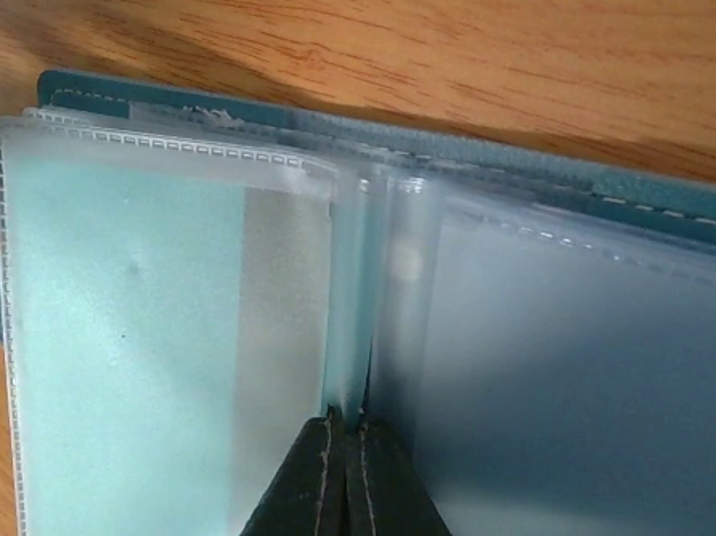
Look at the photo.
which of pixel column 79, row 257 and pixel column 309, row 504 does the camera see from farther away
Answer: Pixel column 79, row 257.
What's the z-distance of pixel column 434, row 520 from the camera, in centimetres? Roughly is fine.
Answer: ~6 centimeters.
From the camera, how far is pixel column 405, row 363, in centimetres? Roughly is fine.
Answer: ~8 centimeters.
